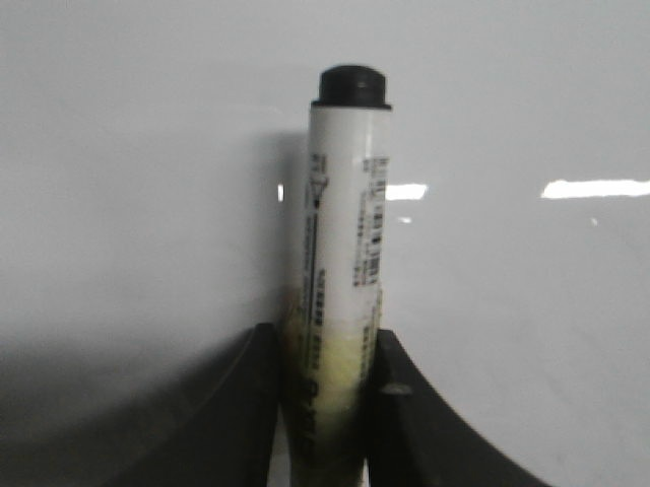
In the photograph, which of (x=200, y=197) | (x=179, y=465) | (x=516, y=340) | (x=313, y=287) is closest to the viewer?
(x=179, y=465)

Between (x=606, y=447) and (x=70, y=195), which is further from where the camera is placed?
(x=606, y=447)

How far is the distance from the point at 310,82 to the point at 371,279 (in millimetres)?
49

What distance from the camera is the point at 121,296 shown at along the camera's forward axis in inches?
4.46

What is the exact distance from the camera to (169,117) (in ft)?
0.36

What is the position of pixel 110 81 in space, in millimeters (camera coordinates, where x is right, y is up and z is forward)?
(-46, 30, 107)

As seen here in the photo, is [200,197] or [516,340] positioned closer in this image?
[200,197]

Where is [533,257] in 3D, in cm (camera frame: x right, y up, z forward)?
(5.5, -0.9, 13.3)

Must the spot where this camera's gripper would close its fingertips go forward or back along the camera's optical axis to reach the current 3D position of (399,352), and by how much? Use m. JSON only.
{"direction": "back", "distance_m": 0.019}

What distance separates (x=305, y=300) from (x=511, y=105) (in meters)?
0.07

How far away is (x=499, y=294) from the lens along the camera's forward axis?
13.3 centimetres

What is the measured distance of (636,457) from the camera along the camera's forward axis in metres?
0.15

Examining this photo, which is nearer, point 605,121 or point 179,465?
point 179,465

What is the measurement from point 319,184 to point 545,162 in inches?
2.79

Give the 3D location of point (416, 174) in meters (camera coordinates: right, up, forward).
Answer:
(0.022, 0.012, 0.122)

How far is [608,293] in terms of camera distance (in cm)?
14.0

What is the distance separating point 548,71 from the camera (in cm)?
12.3

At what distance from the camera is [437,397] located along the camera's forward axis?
0.277ft

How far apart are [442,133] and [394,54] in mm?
22

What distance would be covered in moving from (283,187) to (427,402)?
5.7cm

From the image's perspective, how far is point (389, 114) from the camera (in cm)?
8.8

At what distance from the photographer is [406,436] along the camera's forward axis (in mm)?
74

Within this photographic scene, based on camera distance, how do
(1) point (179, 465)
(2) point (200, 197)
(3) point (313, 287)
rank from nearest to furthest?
1. (1) point (179, 465)
2. (3) point (313, 287)
3. (2) point (200, 197)

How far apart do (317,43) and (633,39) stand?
80mm

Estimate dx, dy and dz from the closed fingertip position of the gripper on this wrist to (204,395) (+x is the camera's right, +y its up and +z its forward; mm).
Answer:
(-29, -9, 6)

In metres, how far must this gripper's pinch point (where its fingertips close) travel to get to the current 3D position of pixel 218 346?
0.03

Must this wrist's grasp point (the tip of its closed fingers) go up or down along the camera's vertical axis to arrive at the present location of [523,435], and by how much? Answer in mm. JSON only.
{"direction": "down", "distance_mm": 28}
